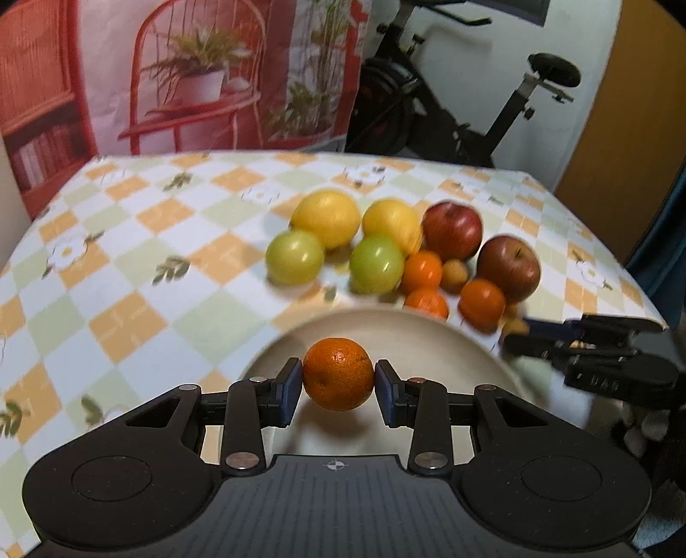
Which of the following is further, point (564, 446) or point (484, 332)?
point (484, 332)

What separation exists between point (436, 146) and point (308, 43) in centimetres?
65.8

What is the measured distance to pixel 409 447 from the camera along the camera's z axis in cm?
18.1

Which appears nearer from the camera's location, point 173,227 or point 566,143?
point 173,227

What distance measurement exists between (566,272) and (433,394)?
37.1 cm

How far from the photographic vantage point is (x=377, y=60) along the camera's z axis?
1093mm

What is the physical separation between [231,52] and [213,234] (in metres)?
0.708

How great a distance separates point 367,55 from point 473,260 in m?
1.280

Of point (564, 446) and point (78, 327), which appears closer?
point (564, 446)

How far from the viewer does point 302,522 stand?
1.72 inches

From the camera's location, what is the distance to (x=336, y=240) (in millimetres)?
276

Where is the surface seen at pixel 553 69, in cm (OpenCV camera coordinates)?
(70.9, -71.9, 67.0)

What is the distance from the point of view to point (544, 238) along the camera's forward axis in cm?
39.1

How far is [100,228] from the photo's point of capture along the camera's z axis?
0.287m

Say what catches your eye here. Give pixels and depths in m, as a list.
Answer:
- bowl (429, 326): 0.227 m
- mandarin (338, 372): 0.147 m

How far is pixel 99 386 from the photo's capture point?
17.5cm

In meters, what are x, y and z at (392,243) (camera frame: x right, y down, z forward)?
(0.047, -0.039, 0.261)

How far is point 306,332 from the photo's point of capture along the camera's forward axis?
0.688 feet
